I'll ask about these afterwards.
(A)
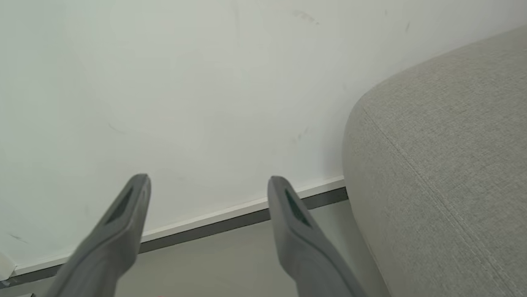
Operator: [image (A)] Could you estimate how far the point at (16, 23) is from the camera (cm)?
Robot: Approximately 47.0 cm.
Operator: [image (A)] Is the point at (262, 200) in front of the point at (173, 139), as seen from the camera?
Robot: No.
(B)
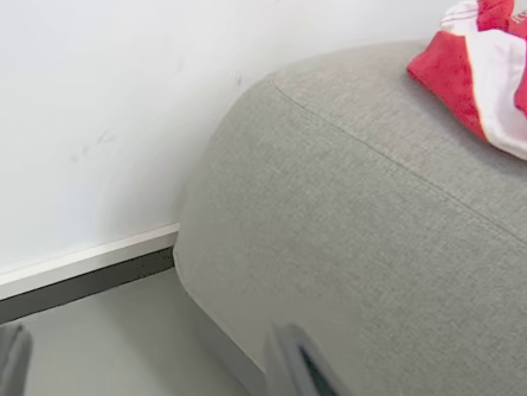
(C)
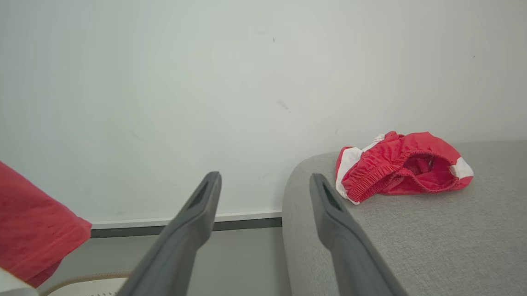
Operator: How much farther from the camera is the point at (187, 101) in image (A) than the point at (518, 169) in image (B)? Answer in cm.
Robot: 15.1 cm.
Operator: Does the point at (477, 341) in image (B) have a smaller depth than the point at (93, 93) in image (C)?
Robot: Yes.
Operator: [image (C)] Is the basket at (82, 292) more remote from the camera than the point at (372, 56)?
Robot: No.
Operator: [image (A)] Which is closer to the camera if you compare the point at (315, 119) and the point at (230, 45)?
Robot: The point at (230, 45).
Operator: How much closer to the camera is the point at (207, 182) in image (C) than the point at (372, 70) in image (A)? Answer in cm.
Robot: 49.1 cm.
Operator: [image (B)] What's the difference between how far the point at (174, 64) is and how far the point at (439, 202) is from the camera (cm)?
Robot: Approximately 19.2 cm.
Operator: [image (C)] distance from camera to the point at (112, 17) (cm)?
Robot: Approximately 53.7 cm.
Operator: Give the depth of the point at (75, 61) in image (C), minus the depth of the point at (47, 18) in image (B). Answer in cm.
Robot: 7.9 cm.
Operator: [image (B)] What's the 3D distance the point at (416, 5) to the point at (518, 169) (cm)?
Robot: Approximately 48.9 cm.
